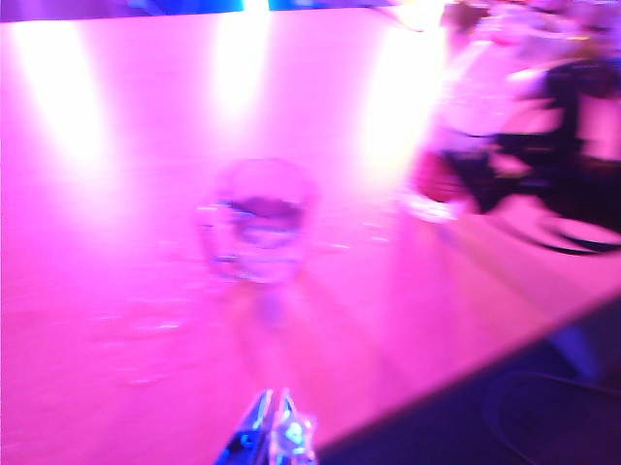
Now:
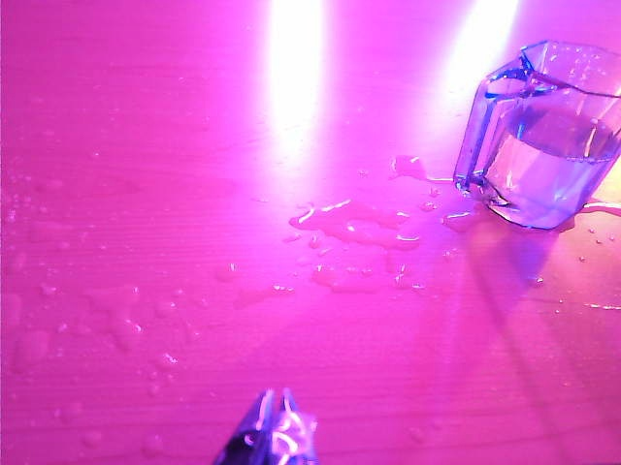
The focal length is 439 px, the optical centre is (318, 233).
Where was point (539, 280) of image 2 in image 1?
[277, 323]
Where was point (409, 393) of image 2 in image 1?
[199, 445]
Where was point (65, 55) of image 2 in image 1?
out of view
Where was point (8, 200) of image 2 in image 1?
out of view
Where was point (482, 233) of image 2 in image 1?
[238, 298]
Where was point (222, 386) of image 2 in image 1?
out of view
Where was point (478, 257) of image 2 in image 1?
[236, 319]
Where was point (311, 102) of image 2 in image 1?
[80, 202]
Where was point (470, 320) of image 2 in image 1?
[234, 373]
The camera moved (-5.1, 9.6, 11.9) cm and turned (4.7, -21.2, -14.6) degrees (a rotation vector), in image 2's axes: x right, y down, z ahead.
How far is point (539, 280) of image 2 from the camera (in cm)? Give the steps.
Match in image 1: (277, 323)
Lens distortion: small
Corrected for the turn = (277, 323) rotated by (-4.7, 21.2, 14.6) degrees = (414, 371)
Disparity in x = 414 - 539 = -125 px
Pixels from centre = 414 - 318 = 96 px
Depth = (focal length × move right - pixels from centre × move ahead) / disparity = (439 × (-5.1) - 96 × 11.9) / (-125) = (-2238.9 - 1142.4) / (-125) = -3381.3 / (-125) = 27.1 cm
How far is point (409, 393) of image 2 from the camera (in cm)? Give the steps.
Match in image 1: (199, 445)
Lens distortion: small
Corrected for the turn = (199, 445) rotated by (-4.7, 21.2, 14.6) degrees = (308, 462)
Disparity in x = 308 - 409 = -101 px
Pixels from centre = 308 - 318 = -10 px
Depth = (focal length × move right - pixels from centre × move ahead) / disparity = (439 × (-5.1) - (-10) × 11.9) / (-101) = (-2238.9 - (-119)) / (-101) = -2119.9 / (-101) = 21.0 cm
